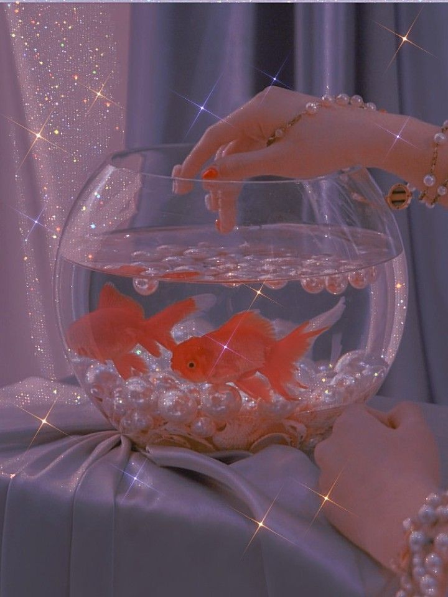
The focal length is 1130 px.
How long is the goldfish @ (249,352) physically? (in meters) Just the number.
0.128
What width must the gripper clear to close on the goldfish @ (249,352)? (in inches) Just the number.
2.5
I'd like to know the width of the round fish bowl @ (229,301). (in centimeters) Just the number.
26.2
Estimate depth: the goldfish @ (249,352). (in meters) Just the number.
0.832
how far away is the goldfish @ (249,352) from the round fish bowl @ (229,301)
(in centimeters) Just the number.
4.0
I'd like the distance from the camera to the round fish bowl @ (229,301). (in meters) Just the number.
0.832
